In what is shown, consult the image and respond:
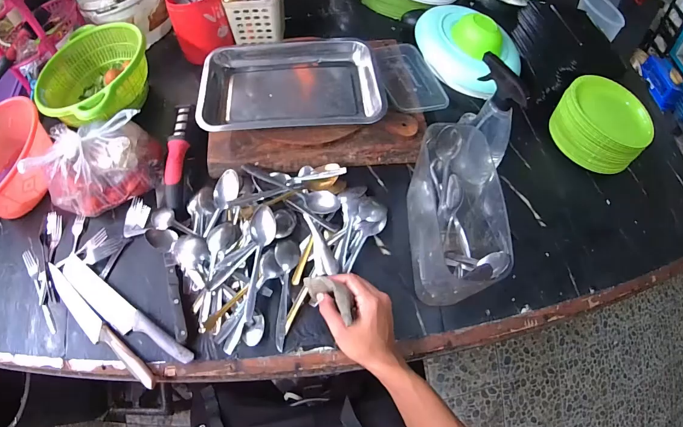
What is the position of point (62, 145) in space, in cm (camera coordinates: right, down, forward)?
(-42.6, -11.1, 45.0)

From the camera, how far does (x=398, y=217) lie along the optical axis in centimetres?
57.7

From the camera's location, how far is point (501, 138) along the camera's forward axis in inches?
20.55

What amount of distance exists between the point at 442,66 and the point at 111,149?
0.626m

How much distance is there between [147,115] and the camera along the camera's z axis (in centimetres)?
79.7

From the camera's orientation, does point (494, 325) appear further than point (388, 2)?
No

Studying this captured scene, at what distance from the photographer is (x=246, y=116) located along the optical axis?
0.585 metres

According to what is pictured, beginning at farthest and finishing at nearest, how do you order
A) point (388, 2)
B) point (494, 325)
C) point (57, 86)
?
1. point (388, 2)
2. point (57, 86)
3. point (494, 325)

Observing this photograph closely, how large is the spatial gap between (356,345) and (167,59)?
2.549ft

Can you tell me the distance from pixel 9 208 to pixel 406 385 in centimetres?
72.8

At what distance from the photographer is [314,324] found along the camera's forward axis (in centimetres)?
50.7

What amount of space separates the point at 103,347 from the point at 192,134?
385 mm

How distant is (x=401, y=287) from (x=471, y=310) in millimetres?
118

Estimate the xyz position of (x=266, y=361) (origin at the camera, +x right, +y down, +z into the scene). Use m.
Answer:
(-0.098, 0.207, 0.479)

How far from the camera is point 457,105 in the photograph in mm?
697

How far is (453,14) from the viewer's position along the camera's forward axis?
2.174 feet

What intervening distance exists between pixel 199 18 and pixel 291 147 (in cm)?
32.8

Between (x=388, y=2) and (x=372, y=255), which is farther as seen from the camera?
(x=388, y=2)

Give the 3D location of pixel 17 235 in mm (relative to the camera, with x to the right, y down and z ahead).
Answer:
(-624, 42, 517)

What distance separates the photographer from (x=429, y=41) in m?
0.683

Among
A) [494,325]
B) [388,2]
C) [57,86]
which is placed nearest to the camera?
[494,325]

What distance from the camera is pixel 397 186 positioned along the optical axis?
23.55 inches
